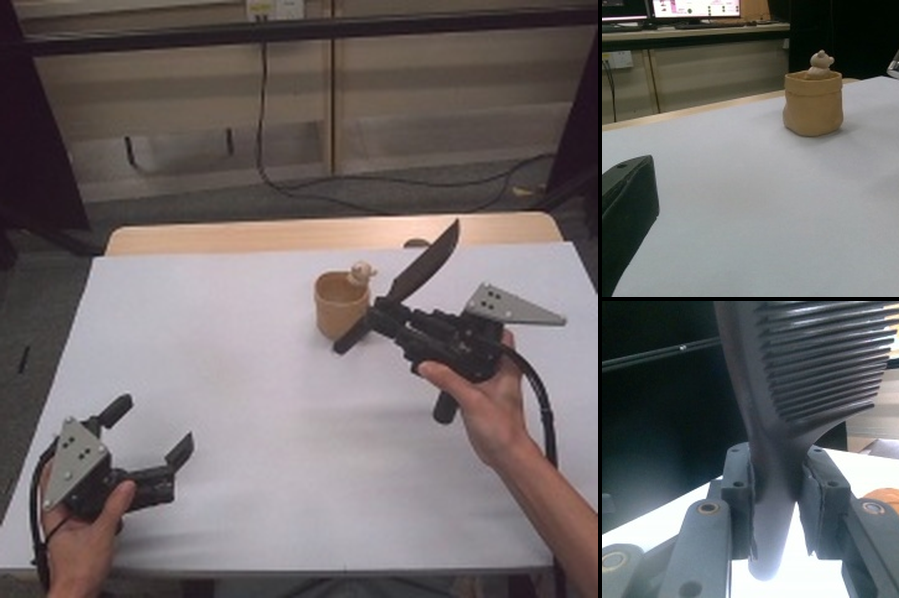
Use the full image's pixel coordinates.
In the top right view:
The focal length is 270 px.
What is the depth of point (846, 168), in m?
0.295
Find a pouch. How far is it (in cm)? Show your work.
Location: (814, 103)
Opposite edges: (786, 103), (842, 103)
Apparent span = 842 - 786 = 56 px
Actual span ≈ 7.6 cm
Depth = focal length · actual span / apparent span = 270 · 7.6 / 56 = 36.6 cm
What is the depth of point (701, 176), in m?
0.287
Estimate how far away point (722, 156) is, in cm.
32.5
